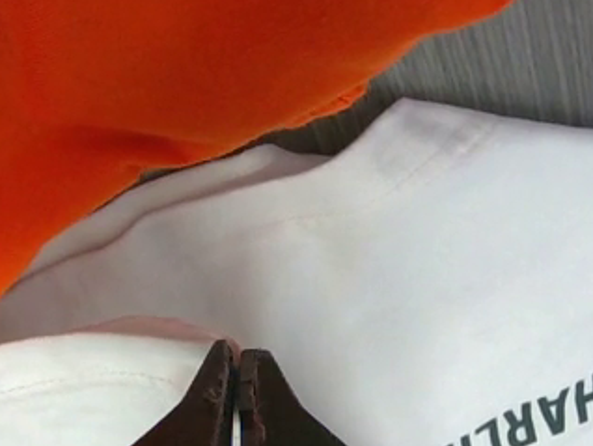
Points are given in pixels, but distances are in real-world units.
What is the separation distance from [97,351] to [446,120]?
4.93 inches

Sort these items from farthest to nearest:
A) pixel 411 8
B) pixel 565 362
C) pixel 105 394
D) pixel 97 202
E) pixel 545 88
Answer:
pixel 565 362 > pixel 545 88 > pixel 105 394 > pixel 97 202 > pixel 411 8

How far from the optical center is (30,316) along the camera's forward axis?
202 millimetres

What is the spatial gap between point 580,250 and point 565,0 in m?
0.098

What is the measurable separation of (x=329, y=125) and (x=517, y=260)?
0.100 m

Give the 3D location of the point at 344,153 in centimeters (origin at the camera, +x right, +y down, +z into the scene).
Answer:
(1.4, -2.0, 21.9)

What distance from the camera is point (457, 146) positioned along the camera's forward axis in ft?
0.773

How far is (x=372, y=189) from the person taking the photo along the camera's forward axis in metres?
0.231

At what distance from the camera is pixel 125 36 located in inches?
4.80

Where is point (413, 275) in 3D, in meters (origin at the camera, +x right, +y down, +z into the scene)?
(0.040, 0.018, 0.257)

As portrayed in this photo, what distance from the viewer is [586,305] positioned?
0.304 m

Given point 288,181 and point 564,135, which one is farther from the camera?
point 564,135

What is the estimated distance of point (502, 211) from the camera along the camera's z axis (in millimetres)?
256

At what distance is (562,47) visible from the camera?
242 millimetres

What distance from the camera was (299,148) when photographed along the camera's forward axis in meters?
0.218

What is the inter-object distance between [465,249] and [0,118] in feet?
0.567

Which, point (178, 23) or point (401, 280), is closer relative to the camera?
point (178, 23)

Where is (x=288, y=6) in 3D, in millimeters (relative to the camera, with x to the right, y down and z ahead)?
(-2, -35, 122)

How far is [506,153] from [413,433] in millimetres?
121

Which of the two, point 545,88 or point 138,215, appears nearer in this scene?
point 138,215

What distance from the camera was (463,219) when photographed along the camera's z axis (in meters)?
0.251

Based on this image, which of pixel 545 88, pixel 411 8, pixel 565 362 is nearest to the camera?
pixel 411 8
